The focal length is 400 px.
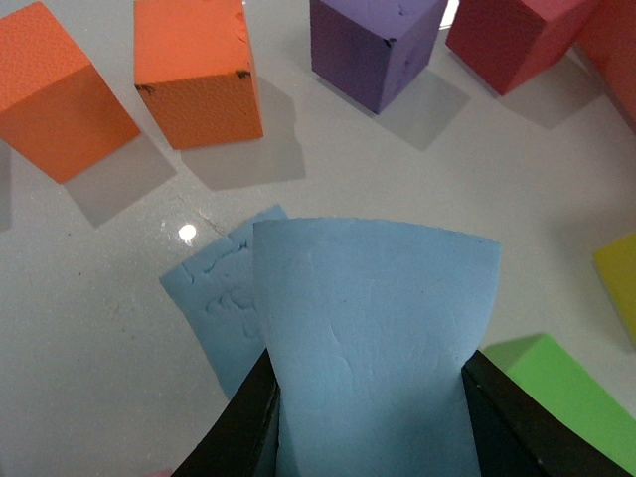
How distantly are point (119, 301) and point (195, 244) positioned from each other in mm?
53

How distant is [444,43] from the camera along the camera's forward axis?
0.290 metres

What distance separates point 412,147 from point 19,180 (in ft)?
0.837

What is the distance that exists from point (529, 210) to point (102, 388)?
0.267 meters

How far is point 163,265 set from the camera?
23.2 centimetres

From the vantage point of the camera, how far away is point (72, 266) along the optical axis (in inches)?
9.14

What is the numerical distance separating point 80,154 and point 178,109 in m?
0.074

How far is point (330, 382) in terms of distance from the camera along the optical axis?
7.9 cm

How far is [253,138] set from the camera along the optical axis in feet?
0.844

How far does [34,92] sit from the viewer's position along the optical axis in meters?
0.194

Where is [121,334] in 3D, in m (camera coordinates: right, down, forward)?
(-0.109, 0.050, 0.218)

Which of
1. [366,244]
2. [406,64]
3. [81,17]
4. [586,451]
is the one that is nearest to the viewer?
[586,451]

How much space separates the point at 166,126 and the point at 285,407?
0.653 ft

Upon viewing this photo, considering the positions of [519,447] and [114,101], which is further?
[114,101]

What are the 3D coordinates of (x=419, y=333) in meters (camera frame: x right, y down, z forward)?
(0.021, 0.018, 0.081)

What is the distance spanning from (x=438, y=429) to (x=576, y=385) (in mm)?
100

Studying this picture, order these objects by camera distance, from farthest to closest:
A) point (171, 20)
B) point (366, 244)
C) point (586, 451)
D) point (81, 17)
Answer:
point (81, 17), point (171, 20), point (366, 244), point (586, 451)

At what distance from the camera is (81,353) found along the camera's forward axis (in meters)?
0.215

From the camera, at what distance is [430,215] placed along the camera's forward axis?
9.59 inches

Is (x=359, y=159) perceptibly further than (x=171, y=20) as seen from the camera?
Yes

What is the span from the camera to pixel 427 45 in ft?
0.825

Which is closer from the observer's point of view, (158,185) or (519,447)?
(519,447)

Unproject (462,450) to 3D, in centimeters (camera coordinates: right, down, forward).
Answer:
(2.9, 4.2, 8.0)
